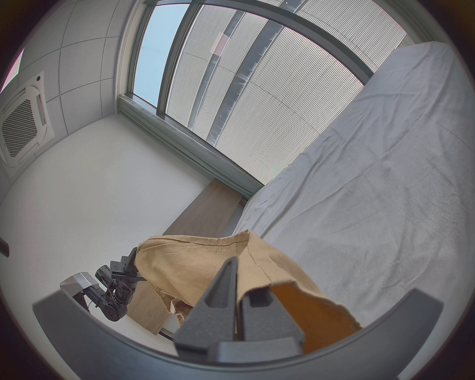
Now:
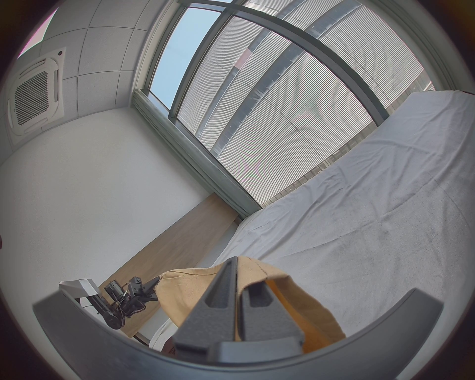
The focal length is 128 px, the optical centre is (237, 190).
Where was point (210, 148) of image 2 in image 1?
[205, 137]
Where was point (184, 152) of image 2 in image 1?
[178, 144]
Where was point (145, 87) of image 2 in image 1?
[128, 91]
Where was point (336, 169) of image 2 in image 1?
[330, 131]
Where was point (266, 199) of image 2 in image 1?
[267, 177]
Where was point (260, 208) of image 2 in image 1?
[263, 185]
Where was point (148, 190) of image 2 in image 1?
[150, 187]
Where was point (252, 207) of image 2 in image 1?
[255, 186]
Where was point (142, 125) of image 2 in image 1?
[132, 128]
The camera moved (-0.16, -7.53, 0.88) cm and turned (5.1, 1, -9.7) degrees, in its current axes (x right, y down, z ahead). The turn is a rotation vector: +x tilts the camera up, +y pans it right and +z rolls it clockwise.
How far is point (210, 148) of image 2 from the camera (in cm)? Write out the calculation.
In image 1: (205, 137)
Lens distortion: small
With the camera's turn undone = (205, 137) rotated by (-5.1, -1, 9.7) degrees = (212, 145)
Disparity in y = 145 - 148 = -3 px, too small to triangulate
Depth ≈ 145.0 cm
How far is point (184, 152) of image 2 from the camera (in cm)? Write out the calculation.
In image 1: (178, 144)
Lens distortion: too large to triangulate
Depth ≈ 138.0 cm
